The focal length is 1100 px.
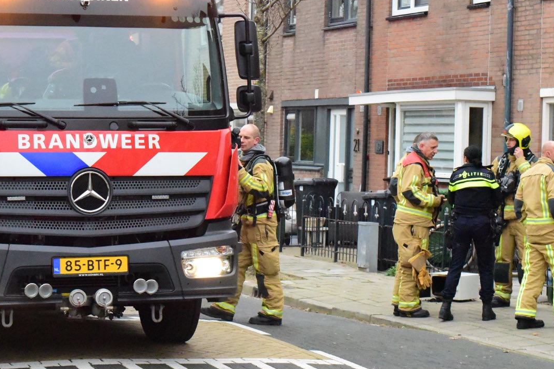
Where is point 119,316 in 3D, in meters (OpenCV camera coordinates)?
(-1.21, 1.02, 8.46)

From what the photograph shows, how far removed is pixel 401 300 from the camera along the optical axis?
11.2 metres

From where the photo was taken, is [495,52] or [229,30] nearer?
[495,52]

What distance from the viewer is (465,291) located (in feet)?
40.7

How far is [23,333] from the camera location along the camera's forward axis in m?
9.36

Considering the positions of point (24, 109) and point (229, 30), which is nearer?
point (24, 109)

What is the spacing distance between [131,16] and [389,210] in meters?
7.51

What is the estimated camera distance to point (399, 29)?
19.3 m

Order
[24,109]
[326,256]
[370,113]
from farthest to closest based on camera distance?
[370,113], [326,256], [24,109]

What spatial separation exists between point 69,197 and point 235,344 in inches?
90.9

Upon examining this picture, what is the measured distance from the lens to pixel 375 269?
1508 centimetres

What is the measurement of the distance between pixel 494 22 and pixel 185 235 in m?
10.6

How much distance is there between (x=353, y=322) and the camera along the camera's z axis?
36.9ft

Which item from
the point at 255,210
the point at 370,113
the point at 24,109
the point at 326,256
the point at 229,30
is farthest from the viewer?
the point at 229,30

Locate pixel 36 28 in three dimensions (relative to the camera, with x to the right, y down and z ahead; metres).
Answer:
(-1.69, -1.10, 7.70)

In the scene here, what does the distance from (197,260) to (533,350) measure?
11.2 feet

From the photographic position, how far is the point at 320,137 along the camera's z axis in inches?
873

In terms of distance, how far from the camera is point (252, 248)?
10349 millimetres

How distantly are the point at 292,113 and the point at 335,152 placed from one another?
6.77 ft

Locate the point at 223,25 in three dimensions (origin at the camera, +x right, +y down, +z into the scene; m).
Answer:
(-1.23, -3.67, 25.39)

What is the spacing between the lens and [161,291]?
768cm

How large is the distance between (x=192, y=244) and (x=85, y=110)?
1.19m

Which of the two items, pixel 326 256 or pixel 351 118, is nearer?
pixel 326 256
